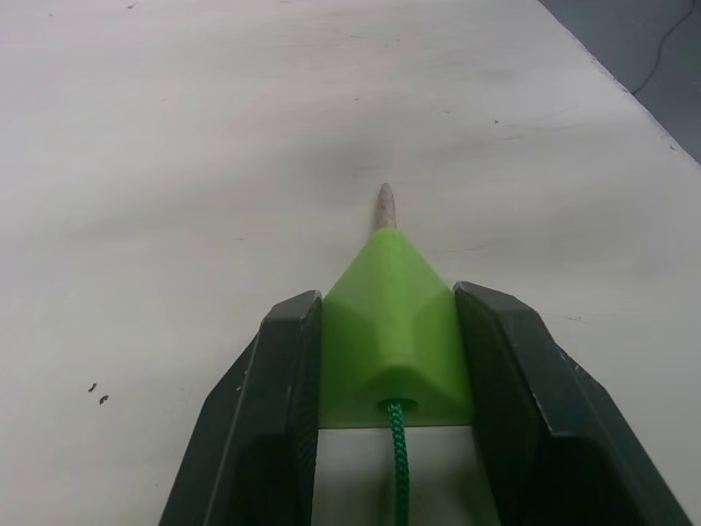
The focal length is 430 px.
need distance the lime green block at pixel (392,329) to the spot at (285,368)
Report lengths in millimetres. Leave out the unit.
21
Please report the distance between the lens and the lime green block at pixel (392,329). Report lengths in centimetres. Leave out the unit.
7.7
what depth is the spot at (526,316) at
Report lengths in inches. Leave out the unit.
2.9
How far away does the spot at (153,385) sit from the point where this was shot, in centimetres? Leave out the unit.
9.5
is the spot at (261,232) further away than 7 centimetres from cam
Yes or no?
Yes.
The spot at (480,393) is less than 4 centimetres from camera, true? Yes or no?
No.
